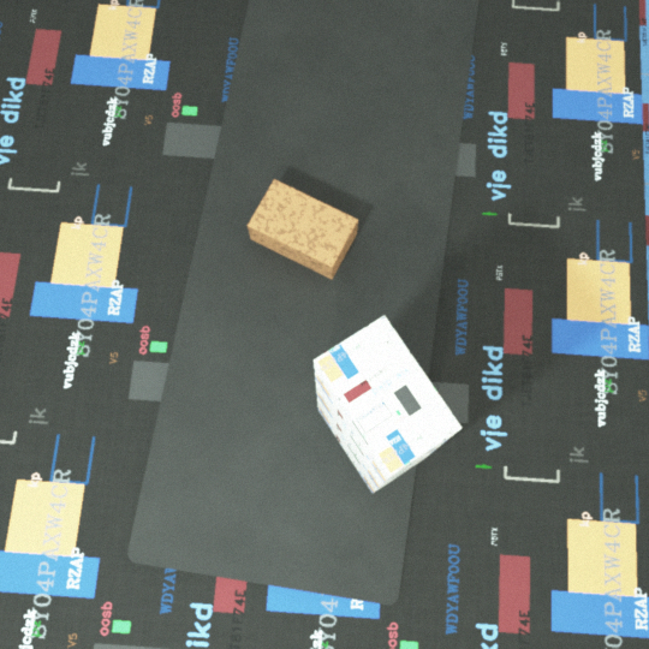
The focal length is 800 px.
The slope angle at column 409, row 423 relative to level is 0°.
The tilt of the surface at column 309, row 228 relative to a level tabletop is 0°.
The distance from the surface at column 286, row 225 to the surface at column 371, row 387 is 239 millimetres.
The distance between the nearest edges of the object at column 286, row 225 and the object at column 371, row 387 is 91 millimetres.
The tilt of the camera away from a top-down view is 15°.
